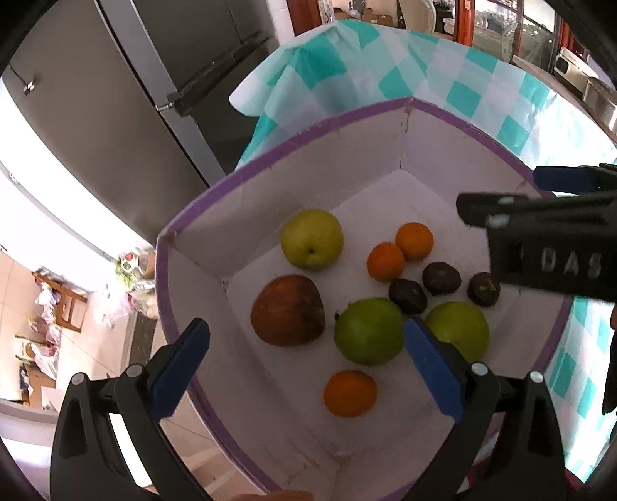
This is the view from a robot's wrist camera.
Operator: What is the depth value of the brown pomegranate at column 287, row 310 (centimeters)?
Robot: Around 18.3 cm.
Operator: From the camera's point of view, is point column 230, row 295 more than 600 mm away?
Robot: No.
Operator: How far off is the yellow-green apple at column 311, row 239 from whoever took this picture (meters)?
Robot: Around 0.218 m.
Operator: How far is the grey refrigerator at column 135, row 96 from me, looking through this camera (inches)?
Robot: Around 11.6 in.
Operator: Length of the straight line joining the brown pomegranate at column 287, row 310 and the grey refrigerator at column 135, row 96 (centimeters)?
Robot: Around 49.3 cm.
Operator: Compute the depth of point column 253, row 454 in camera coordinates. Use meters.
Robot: Around 0.106 m.
